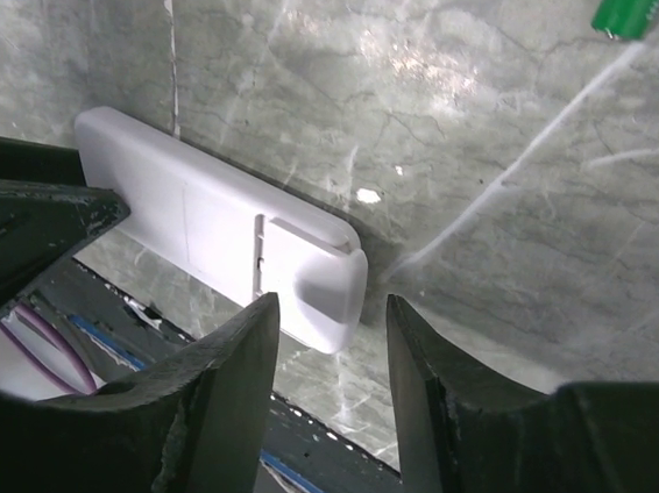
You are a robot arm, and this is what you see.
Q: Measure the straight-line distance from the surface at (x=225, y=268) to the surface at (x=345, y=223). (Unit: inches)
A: 2 in
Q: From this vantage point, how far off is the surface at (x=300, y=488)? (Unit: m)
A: 0.27 m
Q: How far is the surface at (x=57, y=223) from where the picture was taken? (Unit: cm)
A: 17 cm
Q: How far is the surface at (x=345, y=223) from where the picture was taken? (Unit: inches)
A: 6 in
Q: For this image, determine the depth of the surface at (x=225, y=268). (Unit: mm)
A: 177 mm
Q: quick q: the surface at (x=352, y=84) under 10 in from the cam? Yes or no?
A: Yes
